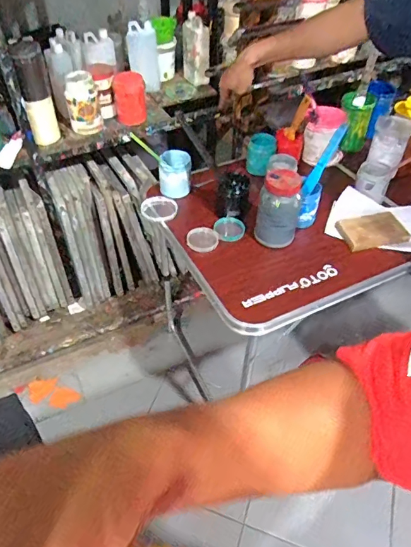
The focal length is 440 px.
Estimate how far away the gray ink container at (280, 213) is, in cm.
108.3
